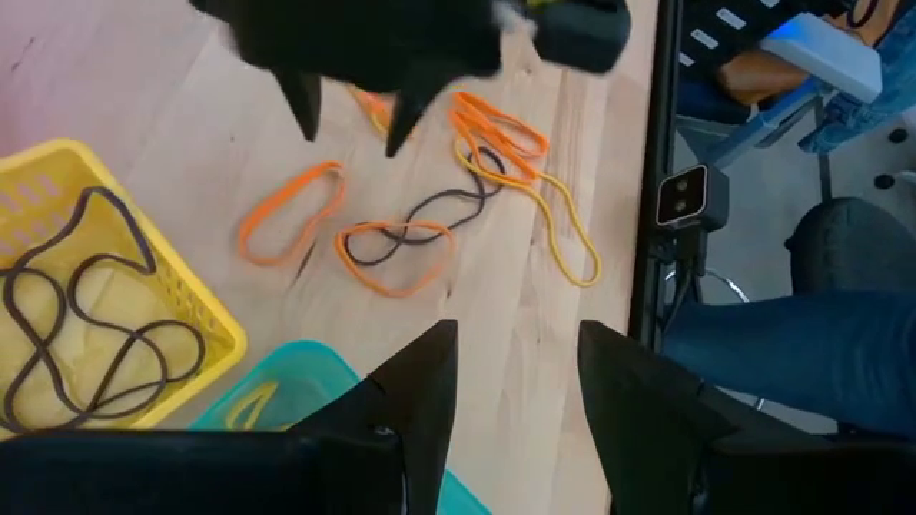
If only the right half of the picture were kept, would the part of the teal basket at column 304, row 366 be cropped out? Return JSON.
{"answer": "yes"}
If the yellow basket at column 46, row 173 were pushed to the left in the image, would it end up nearer the photo's centre? Return JSON.
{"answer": "no"}
Which side edge of the image is the yellow basket at column 46, row 173 close to, left or right? Return JSON.
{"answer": "left"}
